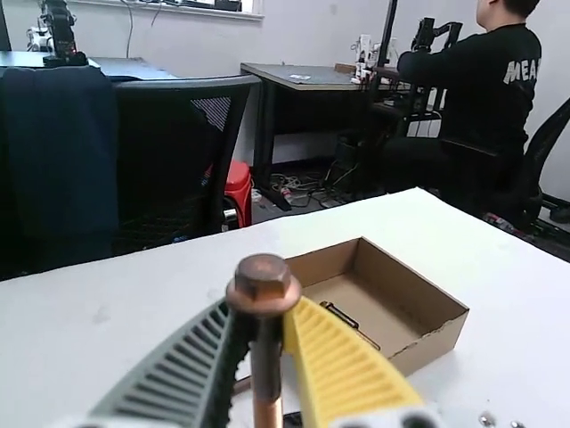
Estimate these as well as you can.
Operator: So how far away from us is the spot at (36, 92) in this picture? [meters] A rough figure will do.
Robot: ~0.43 meters.
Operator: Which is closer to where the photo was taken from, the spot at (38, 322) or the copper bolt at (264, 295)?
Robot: The copper bolt at (264, 295).
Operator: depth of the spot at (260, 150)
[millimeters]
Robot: ~2369 millimeters.
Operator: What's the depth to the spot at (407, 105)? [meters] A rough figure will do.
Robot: ~1.98 meters.
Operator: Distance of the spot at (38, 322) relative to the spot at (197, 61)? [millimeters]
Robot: ~1932 millimeters.
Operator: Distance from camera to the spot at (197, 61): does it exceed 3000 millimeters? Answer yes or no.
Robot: No.
